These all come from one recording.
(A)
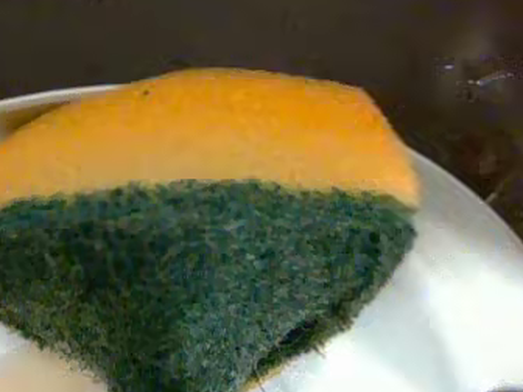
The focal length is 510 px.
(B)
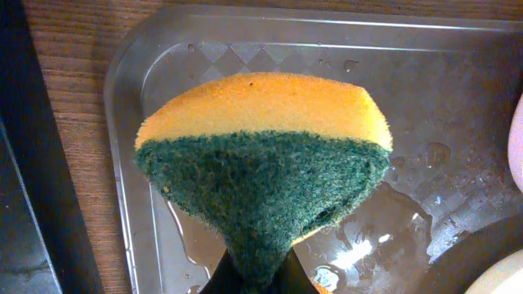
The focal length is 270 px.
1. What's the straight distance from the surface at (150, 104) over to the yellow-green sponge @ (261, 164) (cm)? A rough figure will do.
~11 centimetres
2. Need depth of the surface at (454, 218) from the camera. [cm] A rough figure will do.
~20 centimetres
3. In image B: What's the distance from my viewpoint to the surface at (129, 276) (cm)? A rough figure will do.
~18 centimetres
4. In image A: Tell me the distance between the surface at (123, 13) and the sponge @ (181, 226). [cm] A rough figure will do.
~5 centimetres
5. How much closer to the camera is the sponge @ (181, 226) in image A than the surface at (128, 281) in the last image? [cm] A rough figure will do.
12 centimetres
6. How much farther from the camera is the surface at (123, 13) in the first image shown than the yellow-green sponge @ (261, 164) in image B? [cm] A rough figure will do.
3 centimetres
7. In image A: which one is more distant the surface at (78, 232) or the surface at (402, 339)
the surface at (402, 339)
